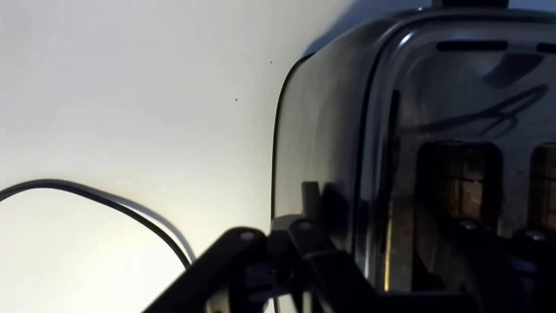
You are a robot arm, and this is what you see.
Input: Which is farther away in this picture, point (370, 248) or point (256, 189)?
Output: It would be point (256, 189).
Input: Does point (64, 242) lie farther from the camera than point (381, 97)? Answer yes or no.
Output: Yes.
Input: Measure how much further back point (122, 13) is relative to point (505, 117).
Output: Around 7.1 inches, I think.
Input: Could you work out the distance between point (370, 248) and point (253, 165)?
Output: Around 8.0 inches.
